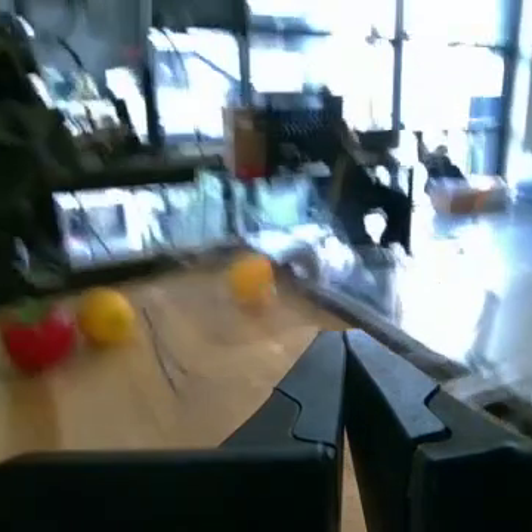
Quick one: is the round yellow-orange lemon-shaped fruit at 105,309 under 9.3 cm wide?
Yes.
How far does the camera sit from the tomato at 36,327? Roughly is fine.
That's 47 cm.
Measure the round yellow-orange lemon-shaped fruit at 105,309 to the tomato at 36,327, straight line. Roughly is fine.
Somewhere around 7 cm.
